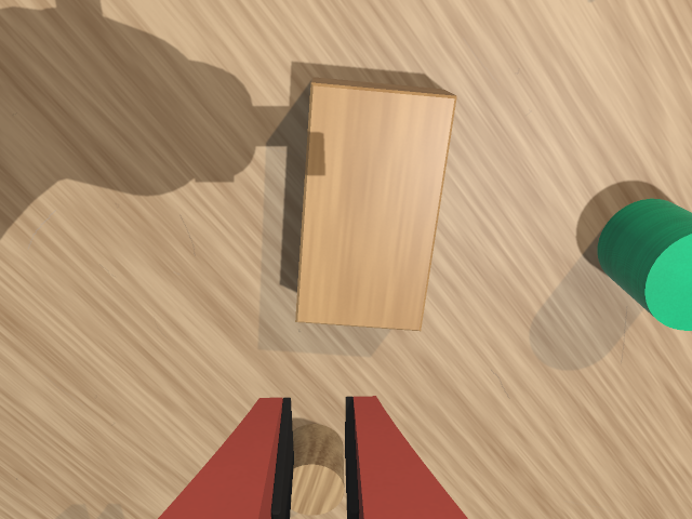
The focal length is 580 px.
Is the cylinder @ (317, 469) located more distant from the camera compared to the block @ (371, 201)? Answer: Yes
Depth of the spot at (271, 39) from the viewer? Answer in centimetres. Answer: Approx. 22.1 cm
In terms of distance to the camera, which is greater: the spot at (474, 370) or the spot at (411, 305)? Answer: The spot at (474, 370)
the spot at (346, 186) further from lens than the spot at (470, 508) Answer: No
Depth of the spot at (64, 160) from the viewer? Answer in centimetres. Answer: Approx. 23.7 cm
